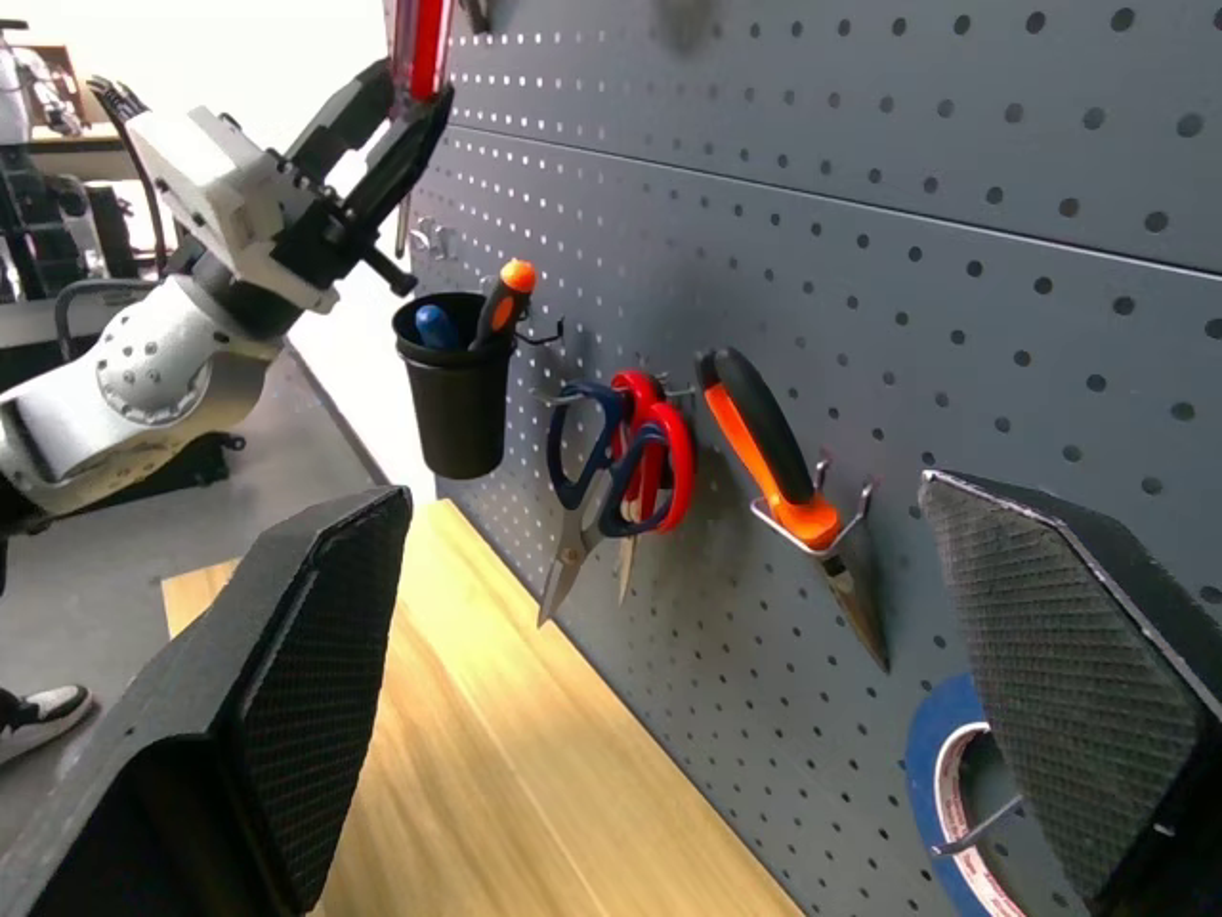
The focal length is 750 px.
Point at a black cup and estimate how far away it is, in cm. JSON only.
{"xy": [461, 386], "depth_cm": 45.8}
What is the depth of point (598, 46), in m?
0.41
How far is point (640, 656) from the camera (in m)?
0.55
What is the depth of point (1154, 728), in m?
0.06
